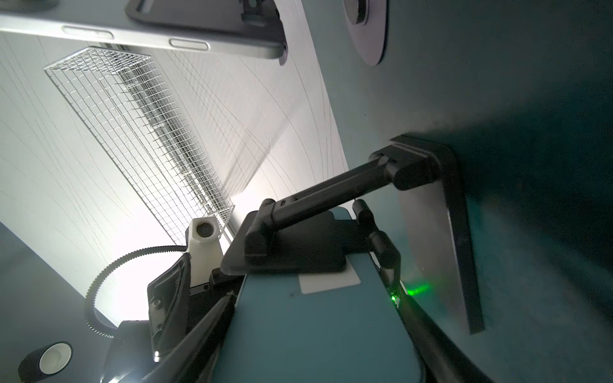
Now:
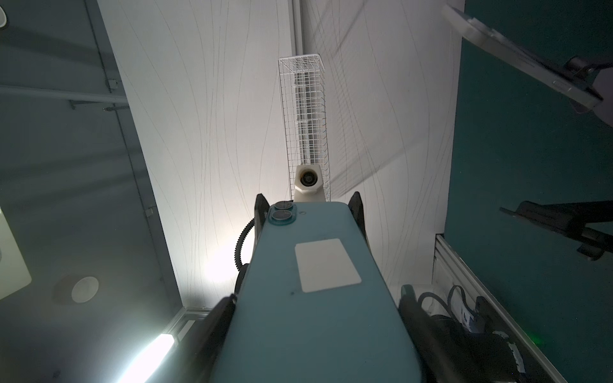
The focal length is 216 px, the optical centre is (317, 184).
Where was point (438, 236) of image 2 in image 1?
hidden
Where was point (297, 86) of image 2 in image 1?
[130, 86]
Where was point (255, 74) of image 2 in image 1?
[78, 85]
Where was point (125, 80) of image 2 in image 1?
out of view
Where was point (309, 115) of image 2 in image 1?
[164, 114]
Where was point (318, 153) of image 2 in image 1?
[198, 153]
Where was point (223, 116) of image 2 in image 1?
[68, 148]
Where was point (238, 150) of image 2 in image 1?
[108, 179]
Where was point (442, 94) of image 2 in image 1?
[302, 44]
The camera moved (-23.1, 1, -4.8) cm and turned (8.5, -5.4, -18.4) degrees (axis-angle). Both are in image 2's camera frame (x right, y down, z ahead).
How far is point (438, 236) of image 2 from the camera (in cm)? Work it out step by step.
Match in image 1: hidden, so can't triangulate
Depth by eye: about 65.4 cm
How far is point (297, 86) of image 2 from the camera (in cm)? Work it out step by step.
Match in image 1: (130, 86)
Lens distortion: small, but non-square pixels can throw off triangulation
Depth by eye: about 58.1 cm
